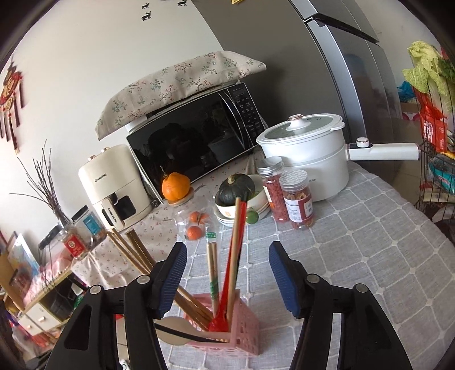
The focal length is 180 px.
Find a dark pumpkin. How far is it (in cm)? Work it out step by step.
Pixel: (239, 185)
Edge pixels: (218, 194), (254, 183)
Size in the image = sqrt((254 - 218)**2 + (194 - 183)**2) = 38 px
True size ~ 9.8 cm
Depth = focal length * true size / size in the image = 180 * 9.8 / 38 = 46.4 cm
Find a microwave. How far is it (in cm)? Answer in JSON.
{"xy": [195, 135], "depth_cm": 52.9}
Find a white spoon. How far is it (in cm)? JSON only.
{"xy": [176, 323], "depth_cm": 14.9}
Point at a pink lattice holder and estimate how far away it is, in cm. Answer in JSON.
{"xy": [244, 335], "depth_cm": 16.5}
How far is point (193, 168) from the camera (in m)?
0.561
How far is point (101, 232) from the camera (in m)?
0.556
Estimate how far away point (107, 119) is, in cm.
36.5
